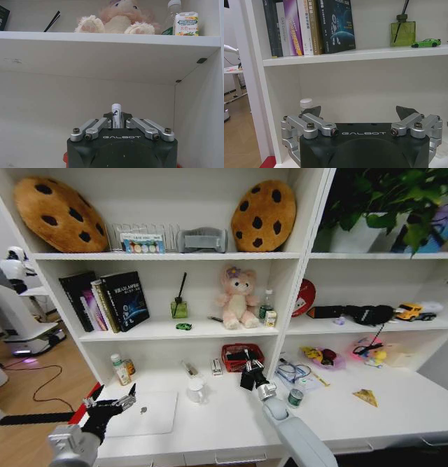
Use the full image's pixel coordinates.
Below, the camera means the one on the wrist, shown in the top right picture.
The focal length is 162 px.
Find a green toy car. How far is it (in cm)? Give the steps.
Location: (426, 43)
Endpoints: (413, 43), (441, 42)
Size in the image = sqrt((441 - 413)^2 + (43 - 42)^2) = 28 px
True size ≈ 7.4 cm
Depth = focal length * true size / size in the image = 162 * 7.4 / 28 = 42.8 cm
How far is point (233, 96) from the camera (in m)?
3.652
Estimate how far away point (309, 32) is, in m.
0.478
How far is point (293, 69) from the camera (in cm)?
66.4
